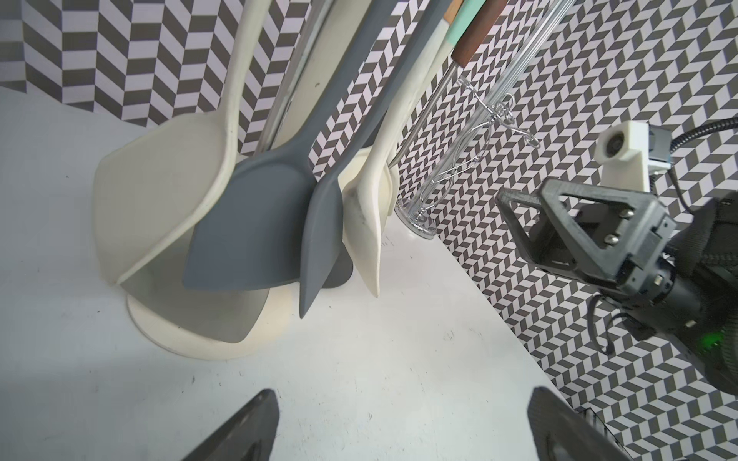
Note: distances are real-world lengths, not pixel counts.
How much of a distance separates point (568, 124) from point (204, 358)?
83.8cm

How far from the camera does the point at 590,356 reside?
62.7cm

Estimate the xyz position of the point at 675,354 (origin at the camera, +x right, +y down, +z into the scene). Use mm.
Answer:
(594, 207, 540)

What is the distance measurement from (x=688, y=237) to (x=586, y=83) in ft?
1.90

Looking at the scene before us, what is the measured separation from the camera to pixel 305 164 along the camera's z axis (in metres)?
0.18

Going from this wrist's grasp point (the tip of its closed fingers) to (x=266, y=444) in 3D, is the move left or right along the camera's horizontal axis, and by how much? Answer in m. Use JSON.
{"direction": "left", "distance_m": 0.043}

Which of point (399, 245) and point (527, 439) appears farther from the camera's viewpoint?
point (399, 245)

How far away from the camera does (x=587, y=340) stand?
0.63 metres

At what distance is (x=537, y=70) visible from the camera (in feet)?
2.30

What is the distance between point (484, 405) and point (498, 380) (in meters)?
0.09

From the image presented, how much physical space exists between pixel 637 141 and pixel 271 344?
38.7 cm

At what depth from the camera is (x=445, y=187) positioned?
863 millimetres

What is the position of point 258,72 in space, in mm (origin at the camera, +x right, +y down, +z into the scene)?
(-205, -254, 399)

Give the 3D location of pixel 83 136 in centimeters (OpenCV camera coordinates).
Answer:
(-35.7, -12.1, 30.0)

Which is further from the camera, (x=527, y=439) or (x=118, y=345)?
(x=527, y=439)

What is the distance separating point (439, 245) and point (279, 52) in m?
0.55

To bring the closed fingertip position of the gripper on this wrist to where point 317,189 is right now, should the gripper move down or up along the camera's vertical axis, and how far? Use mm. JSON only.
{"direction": "up", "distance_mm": 87}

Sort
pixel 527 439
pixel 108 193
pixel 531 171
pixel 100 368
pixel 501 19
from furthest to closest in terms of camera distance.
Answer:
pixel 531 171, pixel 501 19, pixel 527 439, pixel 100 368, pixel 108 193

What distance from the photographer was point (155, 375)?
0.20 metres

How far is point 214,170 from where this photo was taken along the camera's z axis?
0.13 metres

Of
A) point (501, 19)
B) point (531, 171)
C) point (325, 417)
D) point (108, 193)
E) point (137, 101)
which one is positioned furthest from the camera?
point (531, 171)

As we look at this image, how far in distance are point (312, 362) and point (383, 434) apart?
0.10 meters

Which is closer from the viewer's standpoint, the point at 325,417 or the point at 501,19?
the point at 325,417

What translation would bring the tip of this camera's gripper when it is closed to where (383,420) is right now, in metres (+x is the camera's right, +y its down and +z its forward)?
(-0.010, 0.129, 0.192)

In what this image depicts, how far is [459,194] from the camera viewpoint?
83.9 centimetres

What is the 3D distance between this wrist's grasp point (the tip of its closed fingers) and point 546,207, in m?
0.18

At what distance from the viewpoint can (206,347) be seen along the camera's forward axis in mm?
226
